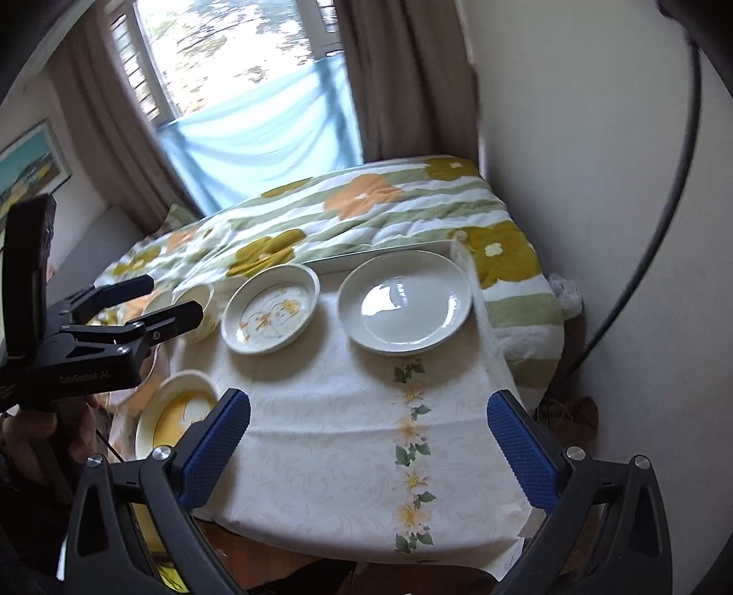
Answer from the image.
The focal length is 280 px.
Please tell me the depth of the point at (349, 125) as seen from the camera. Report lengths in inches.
49.1
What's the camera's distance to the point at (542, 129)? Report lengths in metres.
0.563
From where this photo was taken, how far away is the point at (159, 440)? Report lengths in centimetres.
31.8
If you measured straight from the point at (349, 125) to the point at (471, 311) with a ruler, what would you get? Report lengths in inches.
53.5
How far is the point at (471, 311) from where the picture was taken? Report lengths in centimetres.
34.4
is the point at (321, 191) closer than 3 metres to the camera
Yep
